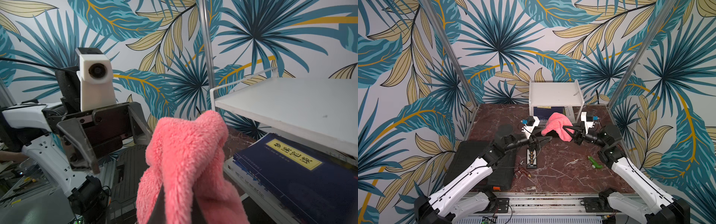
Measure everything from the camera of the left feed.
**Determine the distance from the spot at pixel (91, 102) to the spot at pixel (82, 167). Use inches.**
3.3

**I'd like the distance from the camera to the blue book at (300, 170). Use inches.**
9.4

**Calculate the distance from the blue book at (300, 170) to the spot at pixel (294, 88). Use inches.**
5.8

